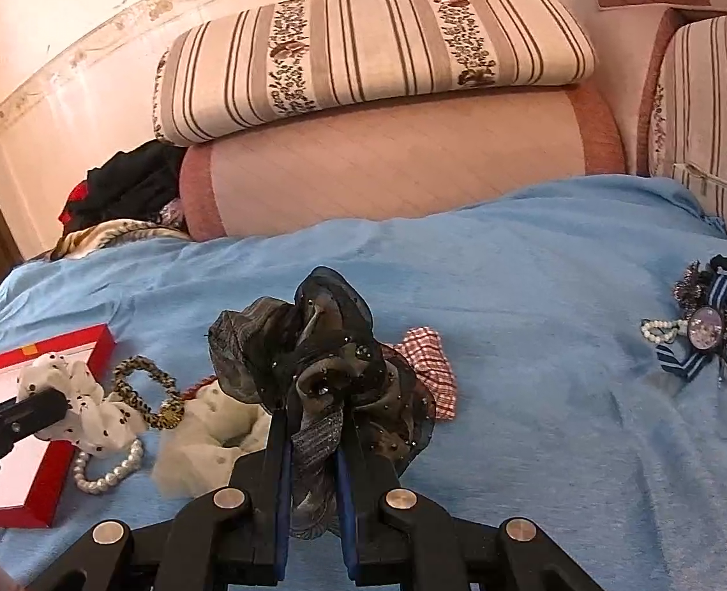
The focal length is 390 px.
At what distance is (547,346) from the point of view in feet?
0.935

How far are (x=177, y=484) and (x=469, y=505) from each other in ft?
0.554

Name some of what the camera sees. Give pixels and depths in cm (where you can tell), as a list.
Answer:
- leopard-print hair band (144, 390)
- brooch (709, 319)
- dark sheer grey-black scrunchie (314, 351): 10.9 cm

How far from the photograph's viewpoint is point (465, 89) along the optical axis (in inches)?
21.51

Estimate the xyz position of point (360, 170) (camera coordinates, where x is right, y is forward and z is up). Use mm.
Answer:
(0, 595, 195)

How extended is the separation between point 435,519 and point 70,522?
0.283m

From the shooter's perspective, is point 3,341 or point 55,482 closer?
point 55,482

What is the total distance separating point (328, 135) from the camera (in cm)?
58.7

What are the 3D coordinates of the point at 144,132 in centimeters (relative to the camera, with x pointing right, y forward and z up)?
(-55.8, 85.2, 44.4)

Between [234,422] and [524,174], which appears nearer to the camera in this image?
[234,422]

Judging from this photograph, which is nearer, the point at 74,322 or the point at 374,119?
the point at 74,322

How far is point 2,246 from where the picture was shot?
0.900 m

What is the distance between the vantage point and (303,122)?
0.589 metres

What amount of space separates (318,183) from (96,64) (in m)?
0.792

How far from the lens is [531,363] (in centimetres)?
27.5

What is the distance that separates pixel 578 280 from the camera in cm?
34.8

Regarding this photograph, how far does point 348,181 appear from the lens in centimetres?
60.2

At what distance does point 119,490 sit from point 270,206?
0.502 meters
